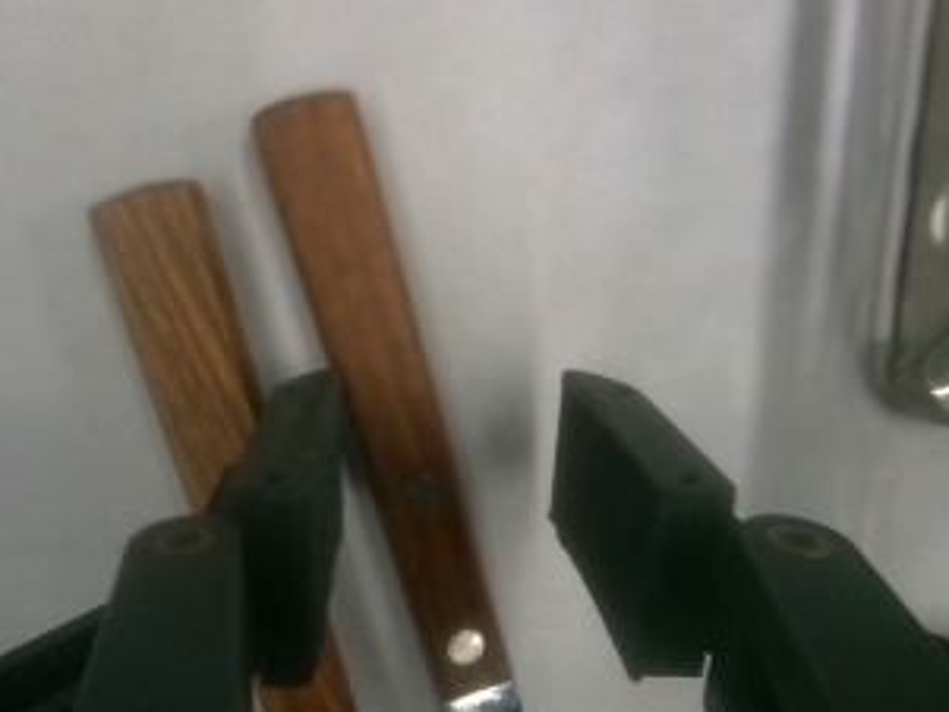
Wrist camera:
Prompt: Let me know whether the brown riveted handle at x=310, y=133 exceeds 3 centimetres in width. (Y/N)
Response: N.

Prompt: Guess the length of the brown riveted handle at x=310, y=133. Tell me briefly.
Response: End to end, the brown riveted handle at x=310, y=133 spans about 10.0 centimetres.

